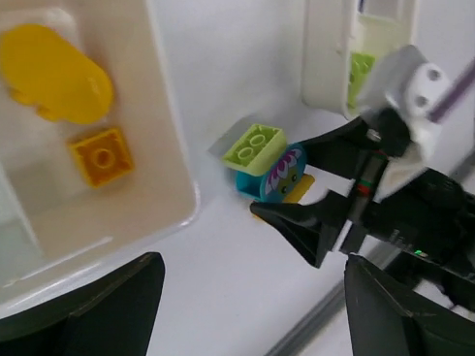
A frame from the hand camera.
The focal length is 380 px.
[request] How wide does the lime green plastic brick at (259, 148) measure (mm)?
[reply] 48 millimetres
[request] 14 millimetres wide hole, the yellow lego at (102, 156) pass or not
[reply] no
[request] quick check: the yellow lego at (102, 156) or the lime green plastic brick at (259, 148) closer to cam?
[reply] the yellow lego
